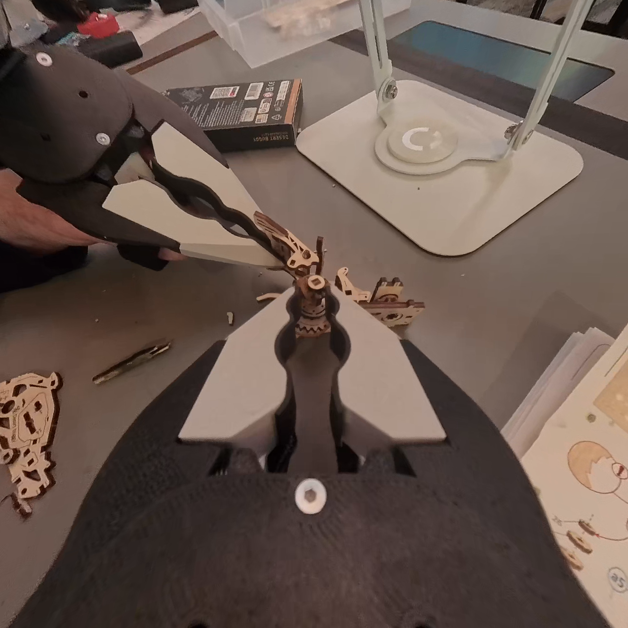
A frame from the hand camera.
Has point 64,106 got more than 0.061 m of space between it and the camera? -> yes
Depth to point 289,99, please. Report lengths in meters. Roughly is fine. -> 0.29
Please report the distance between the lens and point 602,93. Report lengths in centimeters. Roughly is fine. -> 26
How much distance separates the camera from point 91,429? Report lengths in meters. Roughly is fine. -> 0.18
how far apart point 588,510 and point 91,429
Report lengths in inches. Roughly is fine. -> 11
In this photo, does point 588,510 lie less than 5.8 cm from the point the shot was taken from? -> no
